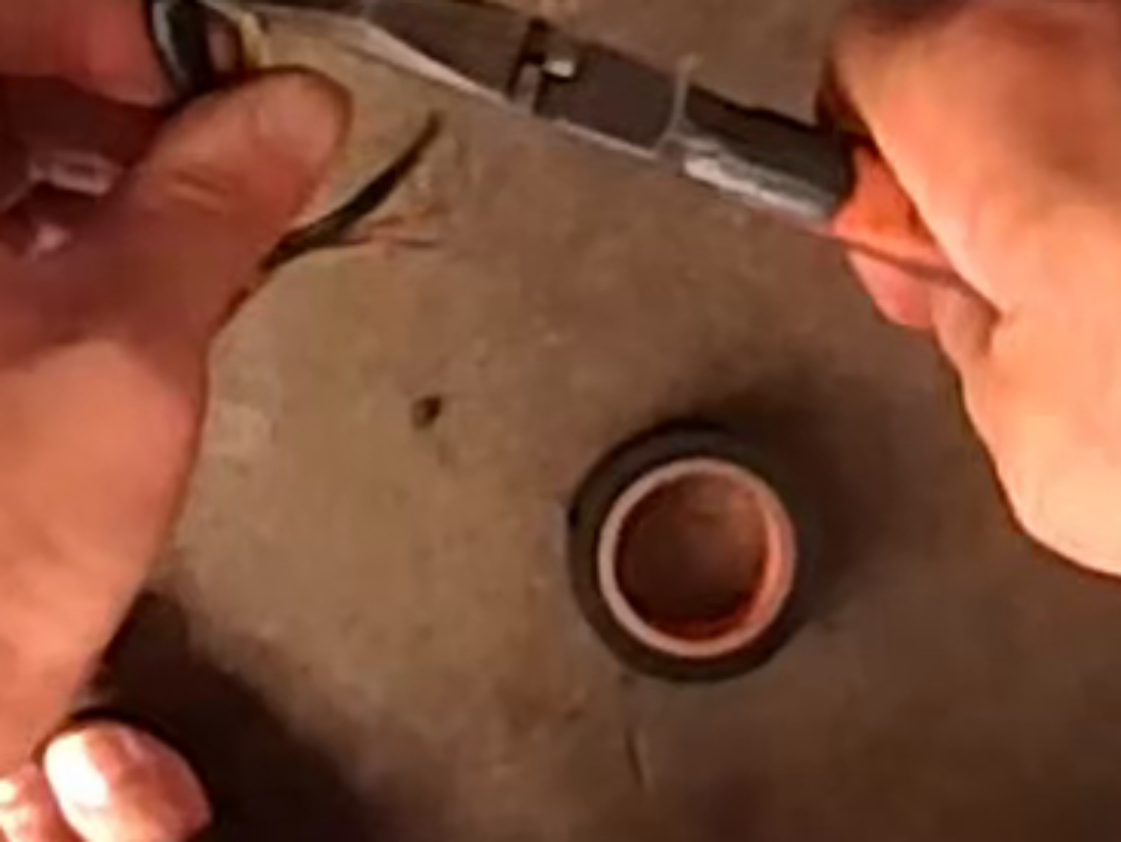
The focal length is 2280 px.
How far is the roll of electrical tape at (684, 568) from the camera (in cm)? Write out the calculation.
Edge pixels: (683, 422), (683, 681)
True size ≈ 6.4 cm
Size in the image = 681 - 422 = 259 px
Depth = focal length · true size / size in the image = 2280 · 6.4 / 259 = 56.3 cm
